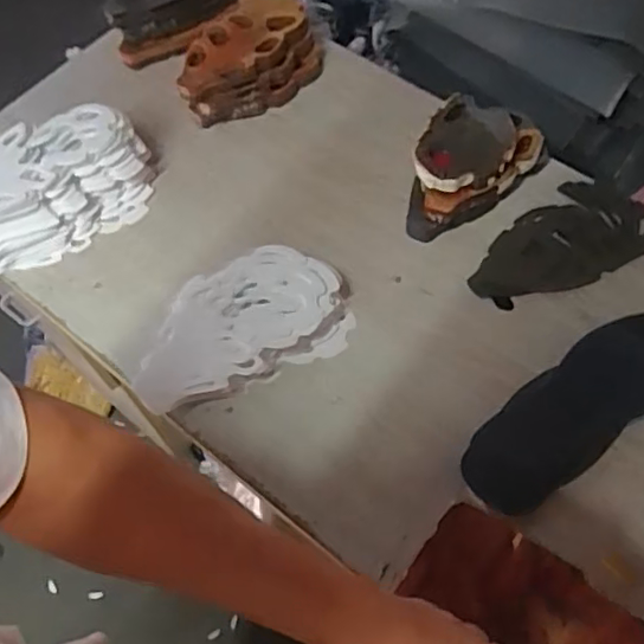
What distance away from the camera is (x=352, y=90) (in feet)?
3.358

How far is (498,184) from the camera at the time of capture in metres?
0.827

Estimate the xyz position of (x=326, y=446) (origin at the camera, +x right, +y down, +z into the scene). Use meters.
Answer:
(0.005, 0.137, 0.715)

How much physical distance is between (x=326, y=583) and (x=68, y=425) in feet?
0.539

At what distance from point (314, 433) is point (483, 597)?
0.922ft

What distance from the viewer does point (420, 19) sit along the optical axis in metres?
1.561

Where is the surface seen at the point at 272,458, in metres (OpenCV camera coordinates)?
(-0.053, 0.149, 0.711)

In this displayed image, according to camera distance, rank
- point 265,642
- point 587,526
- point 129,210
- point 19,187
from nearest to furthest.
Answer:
point 587,526, point 19,187, point 129,210, point 265,642

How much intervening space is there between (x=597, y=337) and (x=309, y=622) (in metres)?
0.495

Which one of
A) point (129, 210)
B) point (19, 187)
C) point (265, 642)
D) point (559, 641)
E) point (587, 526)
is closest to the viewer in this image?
point (559, 641)

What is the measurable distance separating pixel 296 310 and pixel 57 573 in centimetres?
102.5

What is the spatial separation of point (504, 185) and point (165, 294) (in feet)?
1.420

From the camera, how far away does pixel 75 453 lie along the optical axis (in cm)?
34.7

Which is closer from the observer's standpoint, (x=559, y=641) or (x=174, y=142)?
(x=559, y=641)

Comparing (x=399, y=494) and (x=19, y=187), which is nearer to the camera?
(x=399, y=494)

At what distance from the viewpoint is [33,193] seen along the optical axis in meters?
0.842

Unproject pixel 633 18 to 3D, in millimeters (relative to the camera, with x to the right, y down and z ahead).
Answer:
(541, -513, 1243)

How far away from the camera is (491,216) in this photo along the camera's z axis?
33.57 inches

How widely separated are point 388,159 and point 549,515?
0.512m

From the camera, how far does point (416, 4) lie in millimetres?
1550

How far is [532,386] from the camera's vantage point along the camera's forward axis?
703 mm

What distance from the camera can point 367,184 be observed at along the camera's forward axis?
35.42 inches

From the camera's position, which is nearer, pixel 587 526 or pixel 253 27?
pixel 587 526
